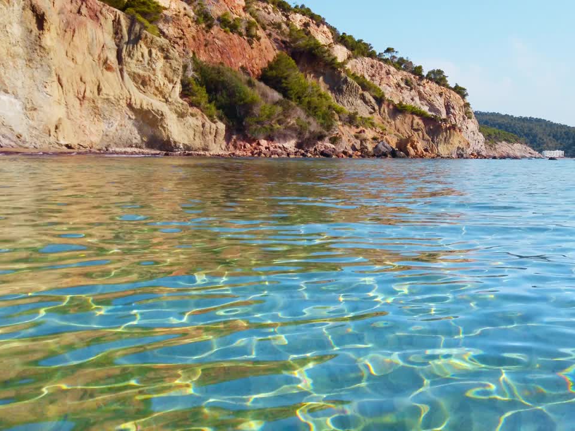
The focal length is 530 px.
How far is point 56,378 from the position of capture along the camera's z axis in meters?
2.39

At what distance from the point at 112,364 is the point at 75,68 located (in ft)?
93.8

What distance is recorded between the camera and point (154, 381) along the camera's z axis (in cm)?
237

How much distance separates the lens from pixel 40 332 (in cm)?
294

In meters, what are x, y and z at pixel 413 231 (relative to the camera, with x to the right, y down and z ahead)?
(1.52, 0.19, 6.30)

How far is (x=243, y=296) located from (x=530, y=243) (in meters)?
3.52

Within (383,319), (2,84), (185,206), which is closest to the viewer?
(383,319)

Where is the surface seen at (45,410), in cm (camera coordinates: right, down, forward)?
(-94, 76, 211)

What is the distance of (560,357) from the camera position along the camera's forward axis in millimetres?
2596

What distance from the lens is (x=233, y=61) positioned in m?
48.0

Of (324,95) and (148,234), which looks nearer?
(148,234)

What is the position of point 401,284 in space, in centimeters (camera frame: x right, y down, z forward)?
(85, 51, 389)

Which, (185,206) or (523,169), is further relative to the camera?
(523,169)

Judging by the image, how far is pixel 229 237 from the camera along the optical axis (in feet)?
18.7

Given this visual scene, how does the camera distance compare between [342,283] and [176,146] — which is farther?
[176,146]

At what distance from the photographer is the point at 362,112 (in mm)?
61358

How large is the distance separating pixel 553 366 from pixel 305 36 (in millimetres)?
59132

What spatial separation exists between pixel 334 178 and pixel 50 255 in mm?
12565

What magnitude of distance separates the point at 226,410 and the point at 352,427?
506 millimetres

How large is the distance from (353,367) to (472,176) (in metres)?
19.5

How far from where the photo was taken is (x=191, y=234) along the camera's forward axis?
5820mm

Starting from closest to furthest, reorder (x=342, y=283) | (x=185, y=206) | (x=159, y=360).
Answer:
(x=159, y=360) → (x=342, y=283) → (x=185, y=206)

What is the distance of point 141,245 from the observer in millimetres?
5167
